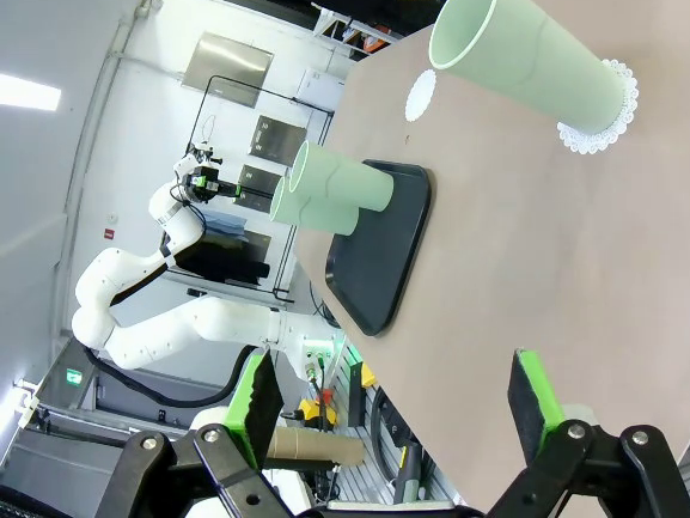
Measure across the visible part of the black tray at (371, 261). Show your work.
Actual span ≈ 26.3 cm
Edges: (351, 315), (401, 164)
Apparent span = sqrt((401 - 351)^2 + (315 - 164)^2) = 159 px
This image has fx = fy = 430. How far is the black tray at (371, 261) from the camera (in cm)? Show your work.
Distance from the camera = focal length * actual span / apparent span = 430 * 26.3 / 159 = 71.1 cm
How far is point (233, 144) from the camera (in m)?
4.108
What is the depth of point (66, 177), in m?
3.201
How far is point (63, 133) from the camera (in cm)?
288.1
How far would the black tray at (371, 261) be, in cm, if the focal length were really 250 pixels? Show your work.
Distance from the camera = focal length * actual span / apparent span = 250 * 26.3 / 159 = 41.4 cm
